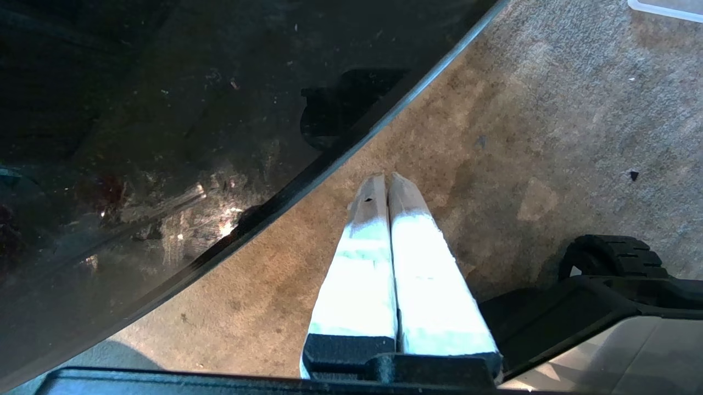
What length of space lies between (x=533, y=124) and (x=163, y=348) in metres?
0.680

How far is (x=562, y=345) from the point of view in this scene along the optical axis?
315 millimetres

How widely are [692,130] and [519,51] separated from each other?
0.270 metres

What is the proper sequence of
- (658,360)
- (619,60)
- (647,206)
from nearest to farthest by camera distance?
(658,360)
(619,60)
(647,206)

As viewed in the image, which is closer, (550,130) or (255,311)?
(550,130)

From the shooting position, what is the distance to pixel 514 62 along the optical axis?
1.580 feet

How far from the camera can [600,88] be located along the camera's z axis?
1.591 ft

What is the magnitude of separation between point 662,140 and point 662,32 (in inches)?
5.62

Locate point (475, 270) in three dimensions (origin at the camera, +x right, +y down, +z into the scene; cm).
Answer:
(19.4, 10.5, 55.5)

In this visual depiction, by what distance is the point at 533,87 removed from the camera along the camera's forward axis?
19.22 inches

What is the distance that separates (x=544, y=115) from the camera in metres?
0.497

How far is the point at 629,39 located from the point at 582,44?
0.194ft

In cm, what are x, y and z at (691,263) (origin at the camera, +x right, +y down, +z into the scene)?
(51.7, 9.2, 53.8)

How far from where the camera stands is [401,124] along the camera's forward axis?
507 millimetres

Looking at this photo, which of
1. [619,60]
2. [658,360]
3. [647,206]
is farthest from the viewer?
[647,206]

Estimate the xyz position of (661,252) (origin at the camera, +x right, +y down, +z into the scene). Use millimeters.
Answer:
(472, 75, 537)

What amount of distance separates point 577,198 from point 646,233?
0.398 ft

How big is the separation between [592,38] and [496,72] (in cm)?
13.1

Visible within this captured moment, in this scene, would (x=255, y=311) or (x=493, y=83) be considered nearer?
(x=493, y=83)

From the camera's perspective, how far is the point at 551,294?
0.371 m

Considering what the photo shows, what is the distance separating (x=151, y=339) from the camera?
0.592m

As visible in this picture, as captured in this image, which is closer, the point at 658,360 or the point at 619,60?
the point at 658,360

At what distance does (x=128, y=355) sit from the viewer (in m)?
0.599
